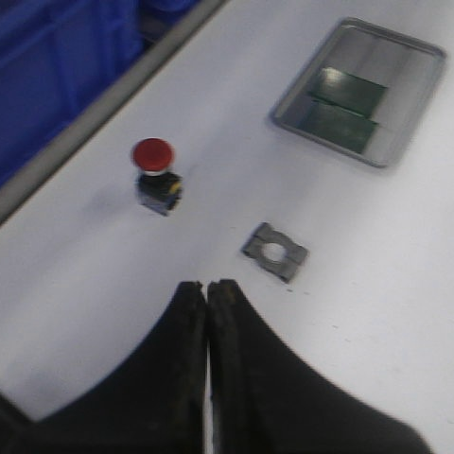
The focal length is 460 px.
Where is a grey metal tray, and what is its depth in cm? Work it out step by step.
Location: (357, 99)
Edge pixels: (309, 63), (419, 115)
Size in pixels = sqrt((419 - 309)^2 + (115 - 63)^2) = 122 px
Real size ≈ 15.5 cm
Distance = focal length * real size / size in pixels = 460 * 15.5 / 122 = 58.4 cm
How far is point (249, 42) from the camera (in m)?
0.647
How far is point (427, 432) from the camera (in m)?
0.361
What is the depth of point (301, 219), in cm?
48.5
